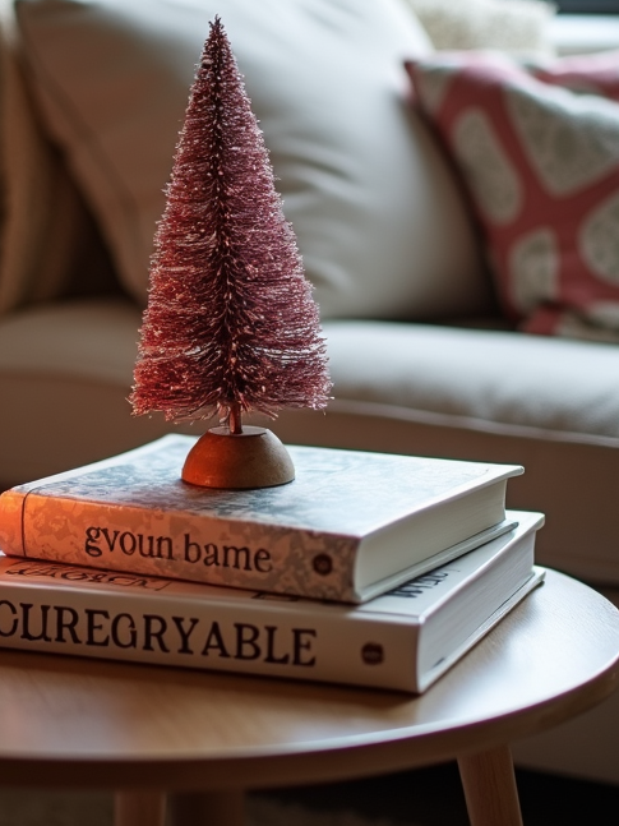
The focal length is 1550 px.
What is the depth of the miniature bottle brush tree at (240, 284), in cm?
82.4
